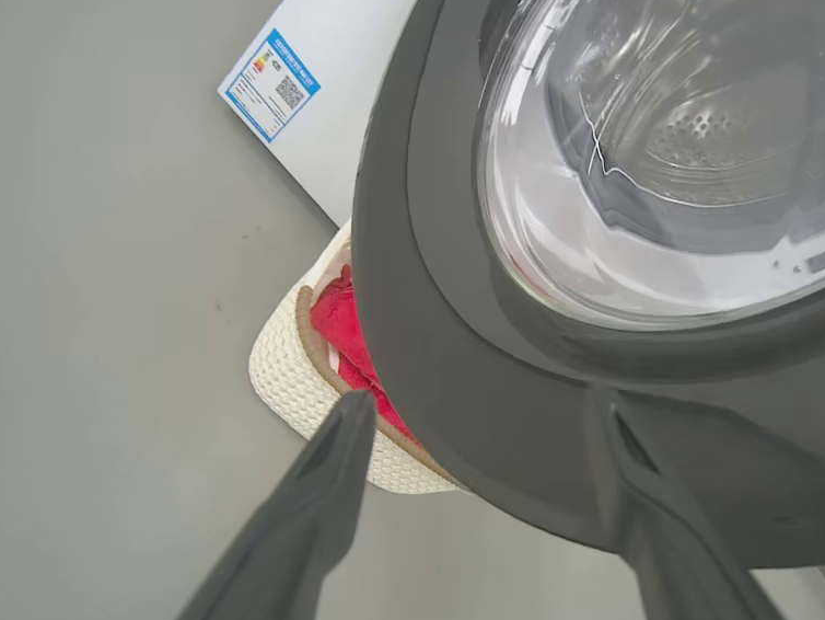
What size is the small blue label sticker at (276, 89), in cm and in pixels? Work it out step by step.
Physical size ≈ 7.4 cm
Edge pixels: (246, 62), (298, 110)
Apparent size = sqrt((298 - 246)^2 + (110 - 62)^2) = 71 px
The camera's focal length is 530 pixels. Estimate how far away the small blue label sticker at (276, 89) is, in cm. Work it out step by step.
Depth = focal length * physical size / apparent size = 530 * 7.4 / 71 = 55.2 cm
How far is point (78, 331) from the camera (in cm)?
42.1
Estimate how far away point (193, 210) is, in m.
0.515
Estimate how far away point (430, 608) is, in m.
0.622
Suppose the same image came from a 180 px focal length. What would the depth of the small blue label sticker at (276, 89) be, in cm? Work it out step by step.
Depth = focal length * physical size / apparent size = 180 * 7.4 / 71 = 18.8 cm
